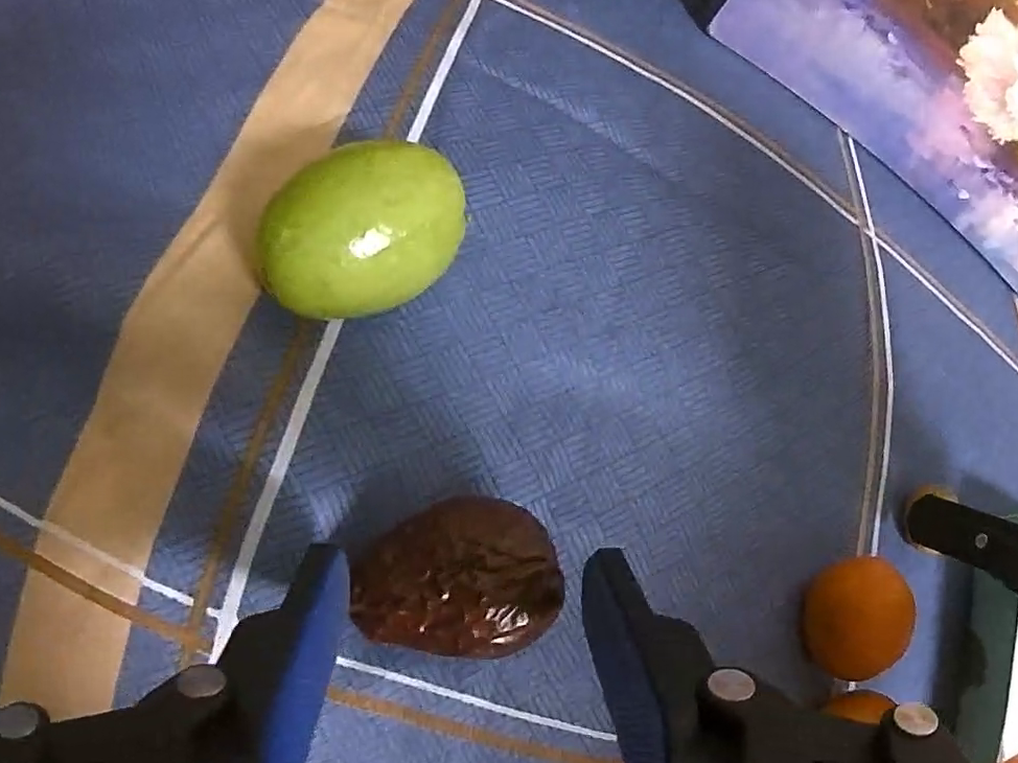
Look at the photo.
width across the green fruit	4.8 centimeters
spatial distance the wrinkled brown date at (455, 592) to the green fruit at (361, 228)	7.6 centimeters
